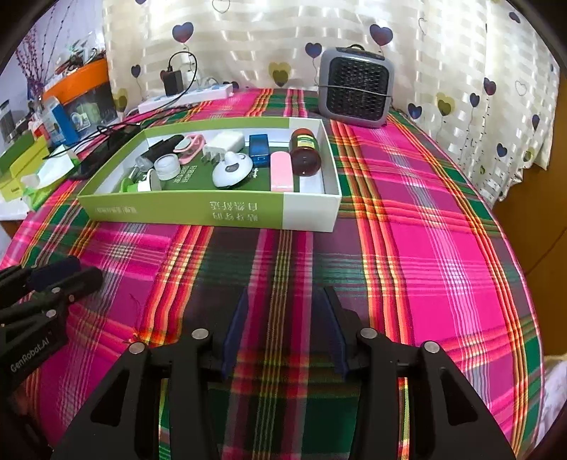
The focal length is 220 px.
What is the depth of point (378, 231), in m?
0.16
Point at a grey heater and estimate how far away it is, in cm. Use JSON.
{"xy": [357, 79], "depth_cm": 24.7}
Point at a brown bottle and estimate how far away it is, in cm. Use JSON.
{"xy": [304, 149], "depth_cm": 17.9}
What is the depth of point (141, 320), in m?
0.11
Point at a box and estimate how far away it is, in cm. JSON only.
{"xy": [227, 208], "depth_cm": 14.4}
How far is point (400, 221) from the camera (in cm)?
16.9
